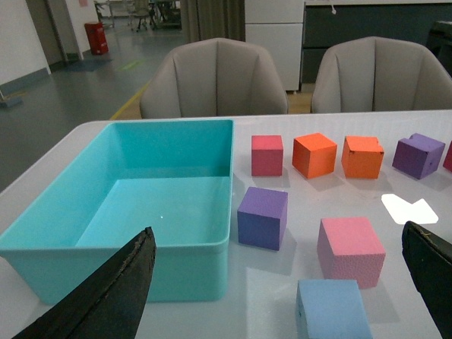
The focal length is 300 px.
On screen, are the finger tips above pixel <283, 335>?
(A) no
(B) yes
B
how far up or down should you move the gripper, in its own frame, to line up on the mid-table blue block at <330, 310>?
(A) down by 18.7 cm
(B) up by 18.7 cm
A
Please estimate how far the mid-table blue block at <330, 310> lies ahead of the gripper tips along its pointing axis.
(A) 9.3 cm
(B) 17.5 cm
A
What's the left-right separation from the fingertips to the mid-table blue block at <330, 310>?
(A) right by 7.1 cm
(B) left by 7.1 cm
A
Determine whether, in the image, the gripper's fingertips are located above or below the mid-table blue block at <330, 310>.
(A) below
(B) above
B
